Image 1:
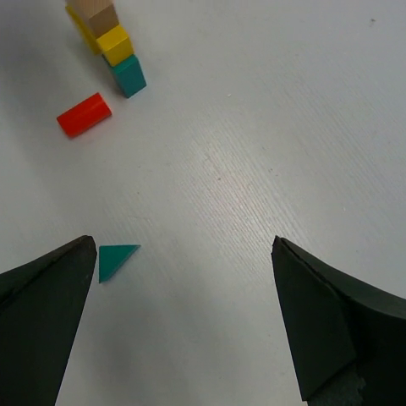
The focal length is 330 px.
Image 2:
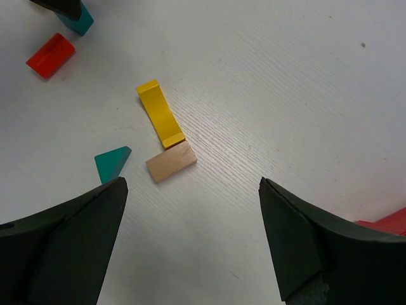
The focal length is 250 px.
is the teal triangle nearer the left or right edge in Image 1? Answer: left
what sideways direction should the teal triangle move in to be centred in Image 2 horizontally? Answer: right
